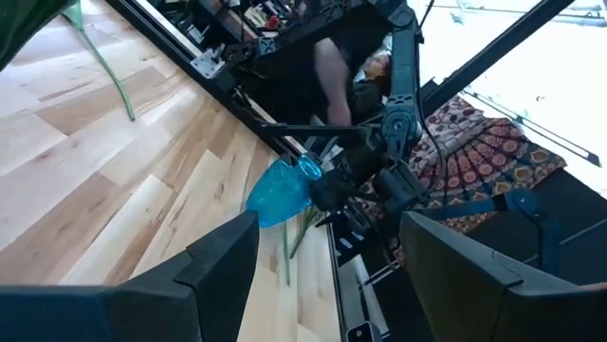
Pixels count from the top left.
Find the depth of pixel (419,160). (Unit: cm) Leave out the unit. 318.2
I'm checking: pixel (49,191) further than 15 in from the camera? No
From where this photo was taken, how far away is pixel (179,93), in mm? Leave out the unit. 581
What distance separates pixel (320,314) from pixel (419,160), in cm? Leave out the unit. 297.3
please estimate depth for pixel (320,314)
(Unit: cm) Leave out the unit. 46.8
